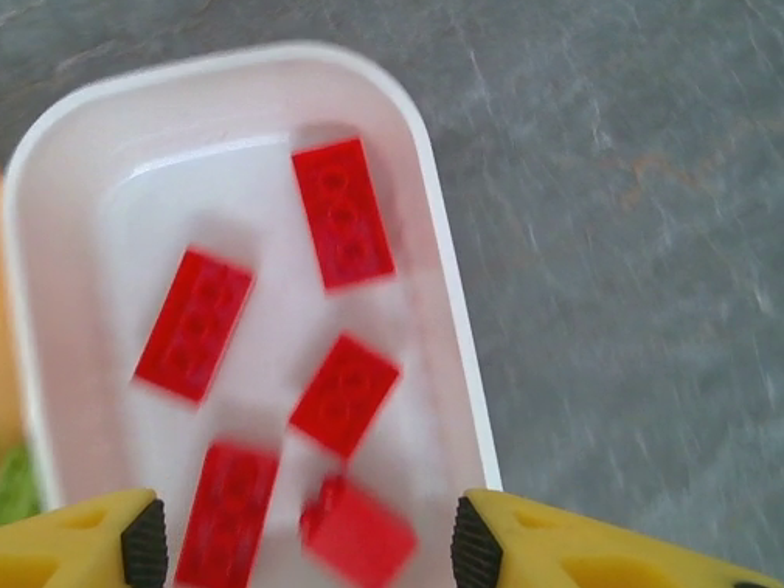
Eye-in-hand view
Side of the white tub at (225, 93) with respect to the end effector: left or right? Left.
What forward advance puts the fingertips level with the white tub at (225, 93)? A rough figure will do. 19cm.
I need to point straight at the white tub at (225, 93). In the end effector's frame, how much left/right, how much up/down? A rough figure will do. Left by 3cm / up by 4cm.
